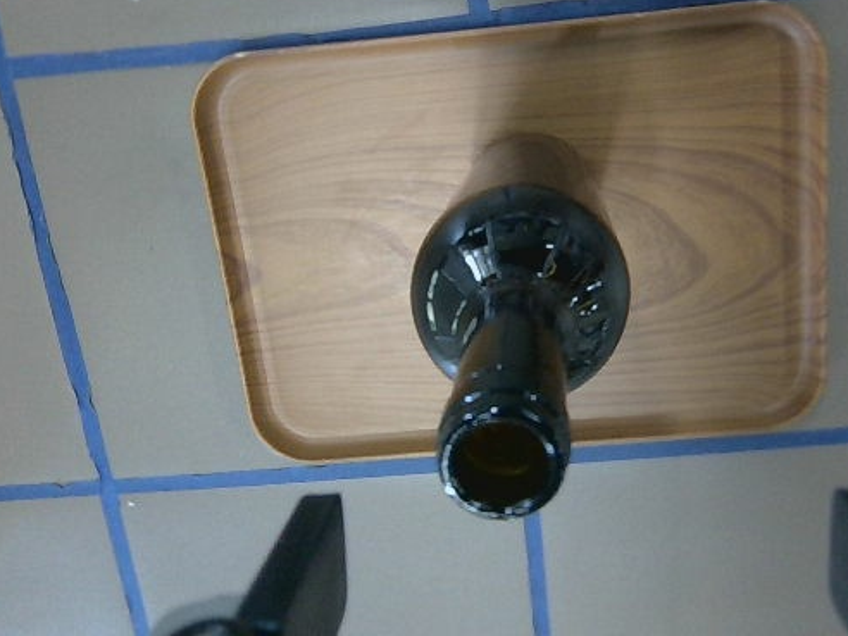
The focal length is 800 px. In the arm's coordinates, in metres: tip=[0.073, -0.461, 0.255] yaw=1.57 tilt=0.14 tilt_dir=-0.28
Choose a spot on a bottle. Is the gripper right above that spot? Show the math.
Bottle: at (521, 283)
Where the gripper would land: (571, 354)
Error right in the picture ≈ -0.014 m
Error up in the picture ≈ 0.023 m
Picture right, in the arm's axes = (cos(yaw), sin(yaw)) = (cos(1.57), sin(1.57)) = (0.001, 1.000)
Picture up, in the arm's axes = (-sin(yaw), cos(yaw)) = (-1.000, 0.001)
Move = error right × picture right + error up × picture up = -0.014 × (0.001, 1.000) + 0.023 × (-1.000, 0.001) = (-0.023, -0.014) m
New position = tip + move = (0.073, -0.461) + (-0.023, -0.014) = (0.050, -0.475) m
Distance to move = √((-0.023)² + (-0.014)²) = 0.027 m
Lined up (within 0.02 m)? 0.027 ≥ 0.02, so no
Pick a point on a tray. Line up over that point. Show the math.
Tray: at (336, 149)
Where the gripper would land: (571, 354)
Error right in the picture ≈ -0.114 m
Error up in the picture ≈ 0.037 m
Picture right, in the arm's axes = (cos(yaw), sin(yaw)) = (cos(1.57), sin(1.57)) = (0.001, 1.000)
Picture up, in the arm's axes = (-sin(yaw), cos(yaw)) = (-1.000, 0.001)
Move = error right × picture right + error up × picture up = -0.114 × (0.001, 1.000) + 0.037 × (-1.000, 0.001) = (-0.037, -0.114) m
New position = tip + move = (0.073, -0.461) + (-0.037, -0.114) = (0.036, -0.575) m
Distance to move = √((-0.037)² + (-0.114)²) = 0.120 m
Lined up already (within 0.02 m)? 0.120 ≥ 0.02, so no
